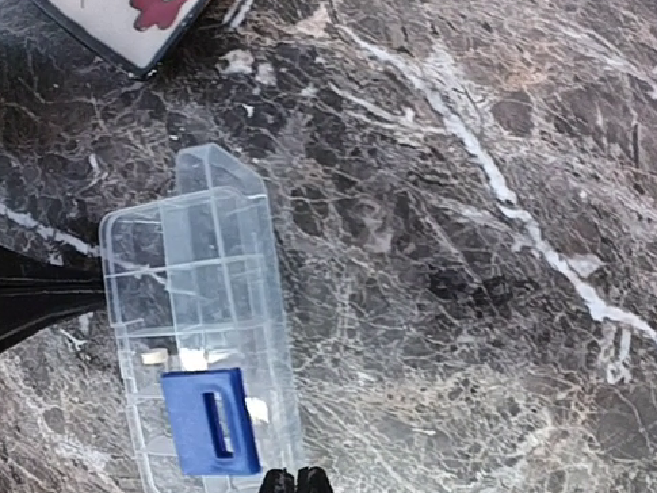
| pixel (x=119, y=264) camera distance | 184mm |
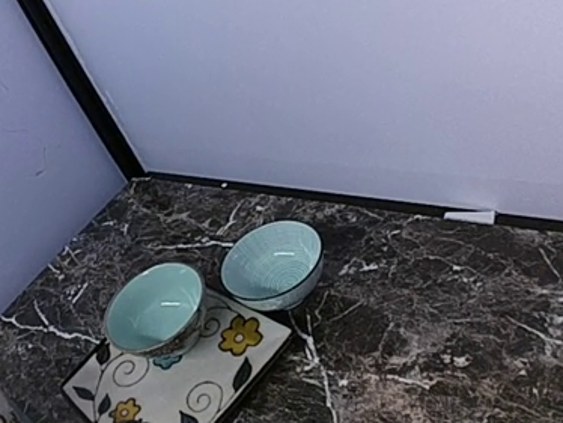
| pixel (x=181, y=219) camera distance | 758mm |
